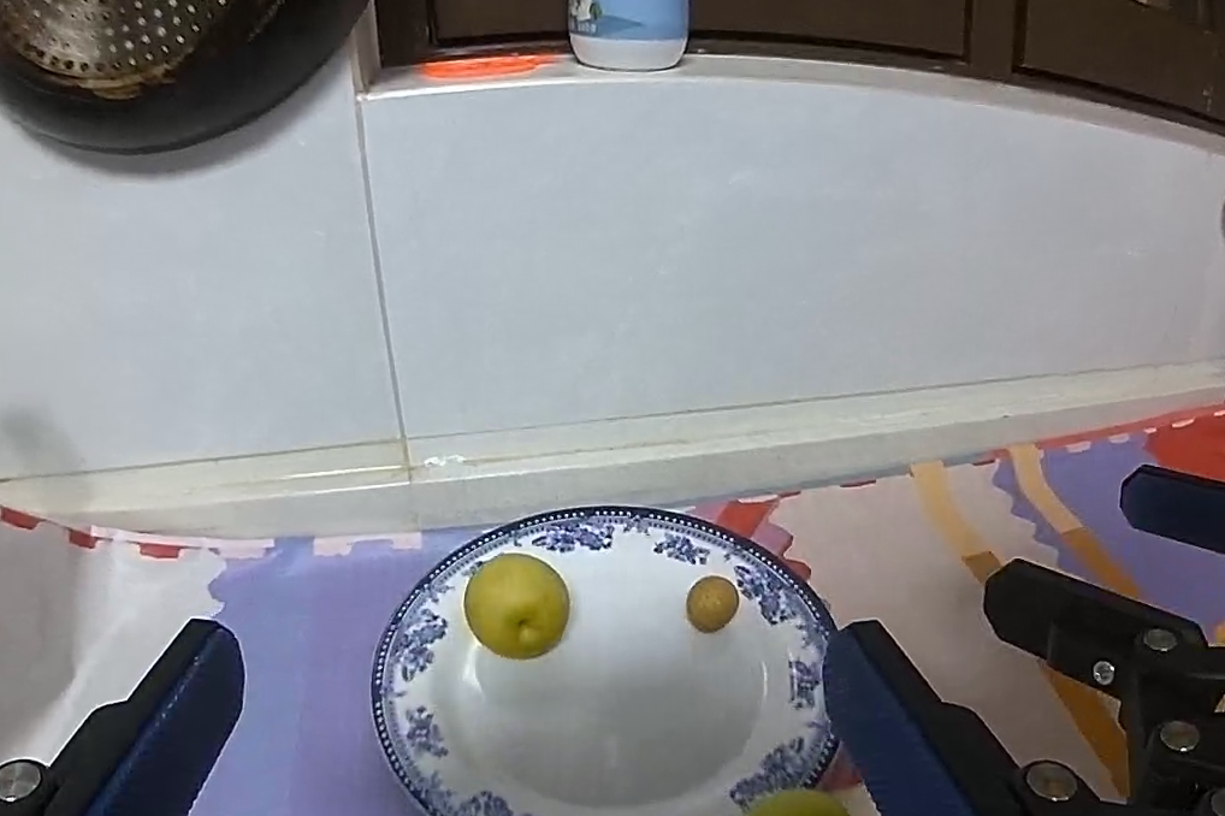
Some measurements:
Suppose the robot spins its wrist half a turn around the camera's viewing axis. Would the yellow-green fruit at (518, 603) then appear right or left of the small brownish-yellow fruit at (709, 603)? right
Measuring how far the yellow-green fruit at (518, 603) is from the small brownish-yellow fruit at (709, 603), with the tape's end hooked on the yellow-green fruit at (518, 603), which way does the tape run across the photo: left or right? right
